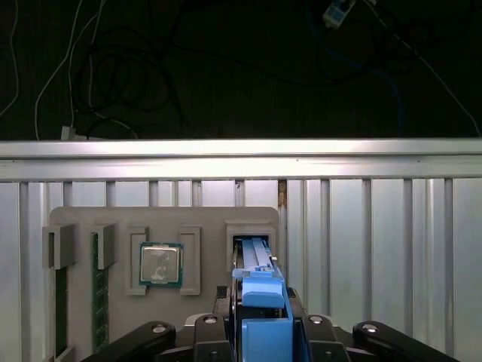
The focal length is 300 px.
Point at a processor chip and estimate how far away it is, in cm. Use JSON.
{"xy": [161, 259], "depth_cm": 25.5}
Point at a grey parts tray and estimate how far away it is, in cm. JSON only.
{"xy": [205, 230], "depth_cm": 26.7}
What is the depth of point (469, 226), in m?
0.283
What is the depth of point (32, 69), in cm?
110.1
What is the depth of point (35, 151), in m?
0.271
